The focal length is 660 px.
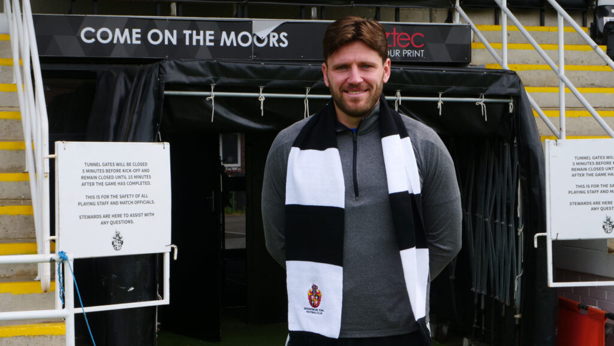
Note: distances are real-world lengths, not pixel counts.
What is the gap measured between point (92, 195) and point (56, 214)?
24 centimetres

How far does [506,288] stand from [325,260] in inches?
163

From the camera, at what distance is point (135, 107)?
178 inches

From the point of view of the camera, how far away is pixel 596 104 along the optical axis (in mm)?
6621

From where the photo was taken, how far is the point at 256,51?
5.91 meters

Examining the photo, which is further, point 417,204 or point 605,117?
point 605,117

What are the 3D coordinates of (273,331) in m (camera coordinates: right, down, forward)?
(-0.37, 1.73, 7.27)

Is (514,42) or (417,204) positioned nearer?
(417,204)

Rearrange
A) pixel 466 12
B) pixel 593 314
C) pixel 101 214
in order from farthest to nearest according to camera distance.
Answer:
pixel 466 12, pixel 593 314, pixel 101 214

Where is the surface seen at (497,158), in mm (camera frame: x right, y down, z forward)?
(1657, -125, 5773)

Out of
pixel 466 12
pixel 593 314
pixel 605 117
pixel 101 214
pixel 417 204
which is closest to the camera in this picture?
pixel 417 204

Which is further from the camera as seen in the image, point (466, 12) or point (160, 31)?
point (466, 12)

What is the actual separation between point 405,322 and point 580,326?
3706 mm

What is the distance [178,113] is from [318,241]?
120 inches

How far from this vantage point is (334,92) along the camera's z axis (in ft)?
6.57

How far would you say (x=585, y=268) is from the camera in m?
5.50

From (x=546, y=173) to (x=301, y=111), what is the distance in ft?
6.02

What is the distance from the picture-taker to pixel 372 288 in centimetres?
194

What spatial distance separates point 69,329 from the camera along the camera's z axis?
133 inches

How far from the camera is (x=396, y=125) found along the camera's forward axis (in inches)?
80.5

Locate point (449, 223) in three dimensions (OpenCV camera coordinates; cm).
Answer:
(45, 16, 208)

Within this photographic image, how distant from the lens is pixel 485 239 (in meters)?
6.06

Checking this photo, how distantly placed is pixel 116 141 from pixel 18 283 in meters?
1.10
